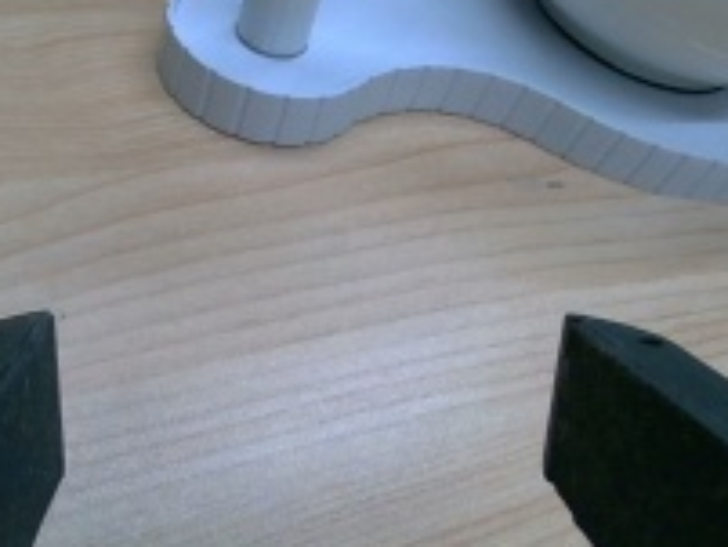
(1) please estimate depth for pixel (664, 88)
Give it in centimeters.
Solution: It's roughly 26.8cm from the lens.
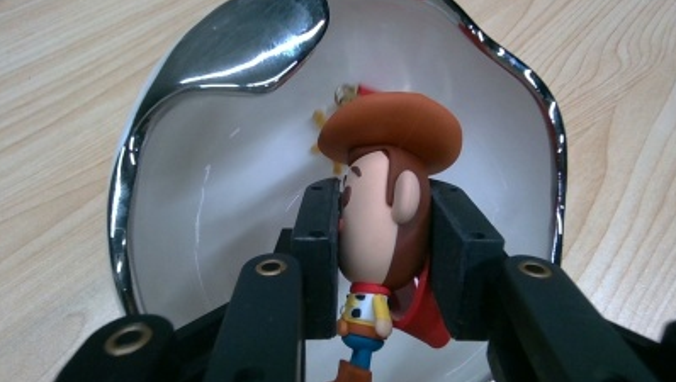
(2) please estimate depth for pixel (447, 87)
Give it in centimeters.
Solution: It's roughly 13.7cm from the lens.
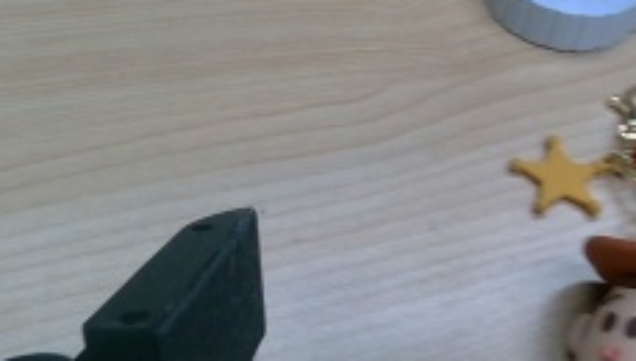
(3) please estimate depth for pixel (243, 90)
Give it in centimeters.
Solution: It's roughly 20.3cm from the lens.
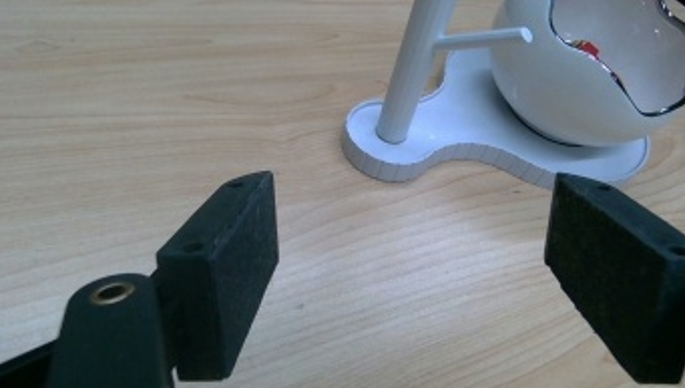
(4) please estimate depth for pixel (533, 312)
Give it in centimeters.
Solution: It's roughly 22.7cm from the lens.
